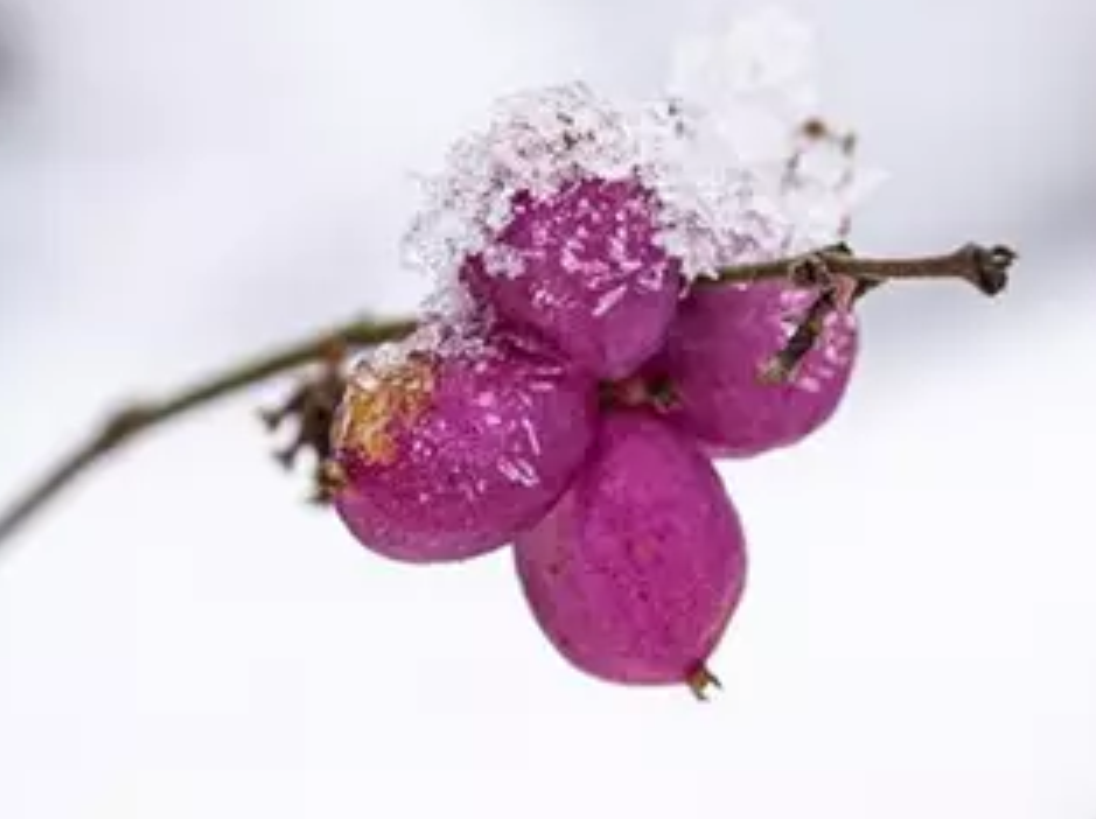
Q: Work out how far the magenta fruit at x=639, y=558 is from the berry cluster at x=590, y=407.
A: 0.6 centimetres
Q: Hey, how wide's the berry cluster at x=590, y=407?
A: 1.6 centimetres
Q: What depth does the camera see the magenta fruit at x=639, y=558 at?
A: 11.1 centimetres
